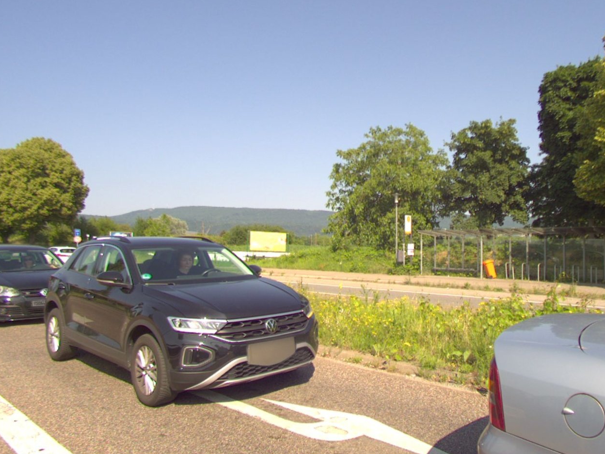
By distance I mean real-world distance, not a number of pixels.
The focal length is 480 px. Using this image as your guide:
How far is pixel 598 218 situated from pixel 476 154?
846 cm

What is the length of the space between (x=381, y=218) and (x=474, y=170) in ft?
24.5

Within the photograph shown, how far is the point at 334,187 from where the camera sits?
37.8m

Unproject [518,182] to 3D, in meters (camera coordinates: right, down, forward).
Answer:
(14.07, -2.82, 30.00)

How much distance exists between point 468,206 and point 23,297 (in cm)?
2750

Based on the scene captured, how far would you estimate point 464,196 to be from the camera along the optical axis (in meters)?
30.9

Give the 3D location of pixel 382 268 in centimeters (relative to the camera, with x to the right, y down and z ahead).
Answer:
(483, 243, 2843)

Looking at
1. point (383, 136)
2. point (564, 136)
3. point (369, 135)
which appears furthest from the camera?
point (369, 135)

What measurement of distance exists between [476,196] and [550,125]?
608 centimetres

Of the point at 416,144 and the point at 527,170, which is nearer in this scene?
the point at 527,170

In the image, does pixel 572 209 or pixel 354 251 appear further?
pixel 354 251

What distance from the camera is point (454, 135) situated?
102 ft

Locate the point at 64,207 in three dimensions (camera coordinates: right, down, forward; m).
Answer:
(-34.11, -2.72, 74.91)

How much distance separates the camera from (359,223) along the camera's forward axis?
3402cm

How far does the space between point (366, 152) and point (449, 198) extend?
7.22m

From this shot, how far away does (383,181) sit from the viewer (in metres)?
33.2

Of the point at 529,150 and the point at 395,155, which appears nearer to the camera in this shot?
the point at 529,150

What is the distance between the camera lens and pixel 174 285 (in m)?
5.21

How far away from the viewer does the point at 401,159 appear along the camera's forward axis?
110 feet

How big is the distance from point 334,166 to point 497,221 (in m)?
13.5

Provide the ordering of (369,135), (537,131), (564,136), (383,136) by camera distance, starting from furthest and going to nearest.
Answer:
(369,135) > (383,136) > (537,131) > (564,136)

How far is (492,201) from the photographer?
28.9m

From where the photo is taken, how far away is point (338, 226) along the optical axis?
126 ft
